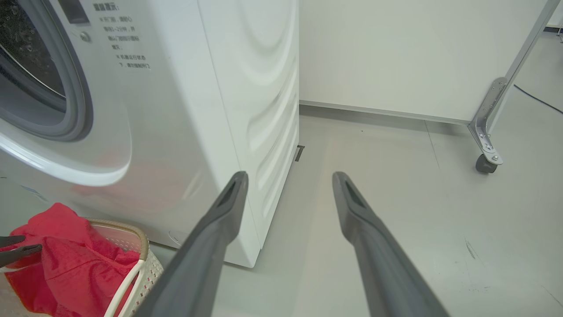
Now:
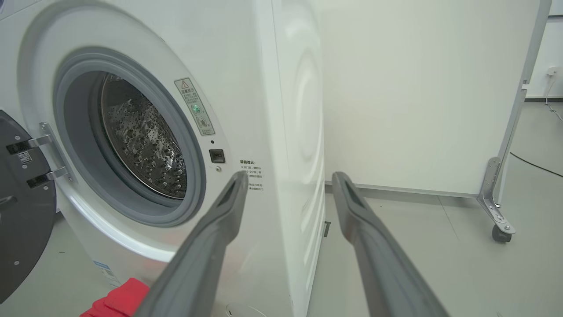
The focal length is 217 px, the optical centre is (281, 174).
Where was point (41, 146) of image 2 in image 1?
out of view
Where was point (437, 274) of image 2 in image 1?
[409, 203]
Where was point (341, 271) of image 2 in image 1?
[307, 198]
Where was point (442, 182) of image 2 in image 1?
[435, 104]
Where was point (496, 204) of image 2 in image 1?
[487, 133]
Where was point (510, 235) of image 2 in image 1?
[496, 166]
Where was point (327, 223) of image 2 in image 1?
[300, 146]
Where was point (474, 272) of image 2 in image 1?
[448, 202]
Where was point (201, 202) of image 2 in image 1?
[90, 103]
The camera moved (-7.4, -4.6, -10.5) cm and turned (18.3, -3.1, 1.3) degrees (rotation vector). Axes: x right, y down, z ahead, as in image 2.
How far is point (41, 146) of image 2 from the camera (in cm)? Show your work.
Same point in image 1: out of view, so can't triangulate
Depth ≈ 41.6 cm
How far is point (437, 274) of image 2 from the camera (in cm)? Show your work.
Same point in image 1: (409, 203)
Lens distortion: small
Without the rotation = (409, 203) rotated by (-18.3, 3.1, -1.3) degrees = (441, 278)
Parallax in x = 441 - 437 = 4 px, too small to triangulate
Depth ≈ 62.9 cm
